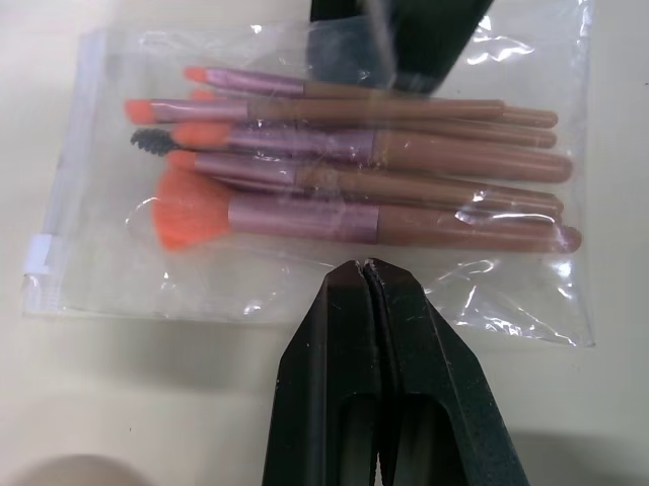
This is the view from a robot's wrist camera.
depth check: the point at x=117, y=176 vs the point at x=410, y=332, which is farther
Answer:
point at x=117, y=176
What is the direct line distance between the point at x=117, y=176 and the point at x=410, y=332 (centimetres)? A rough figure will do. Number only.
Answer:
10
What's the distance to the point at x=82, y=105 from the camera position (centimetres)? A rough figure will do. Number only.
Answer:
13
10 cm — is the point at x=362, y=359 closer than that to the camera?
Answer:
Yes
